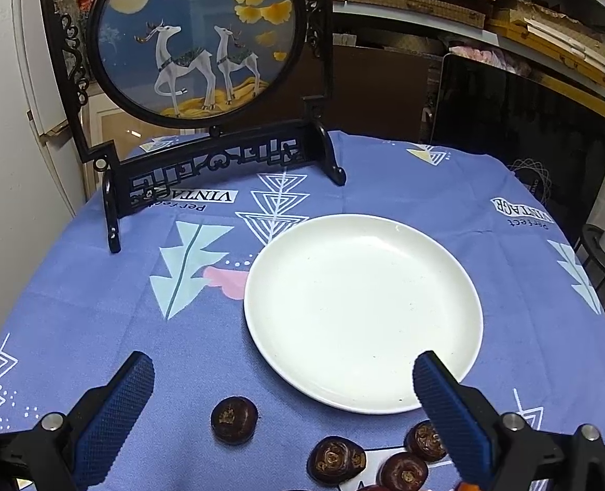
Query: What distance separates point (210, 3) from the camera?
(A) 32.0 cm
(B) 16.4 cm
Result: A
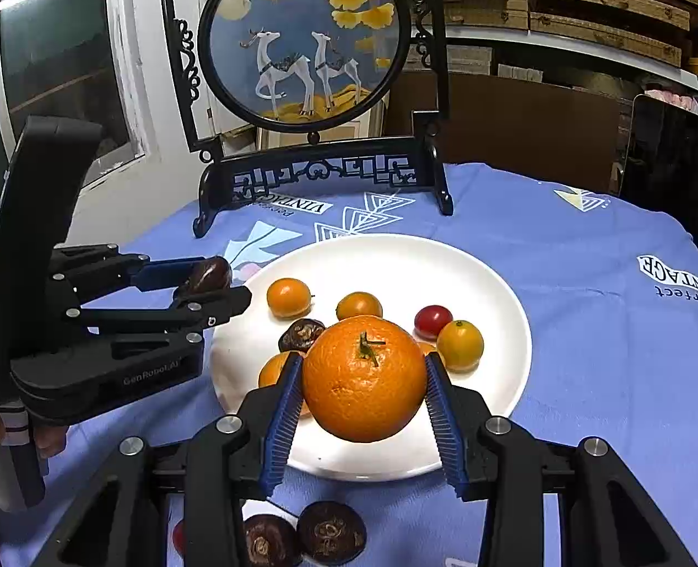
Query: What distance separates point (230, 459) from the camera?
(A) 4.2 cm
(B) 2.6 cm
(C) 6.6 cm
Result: C
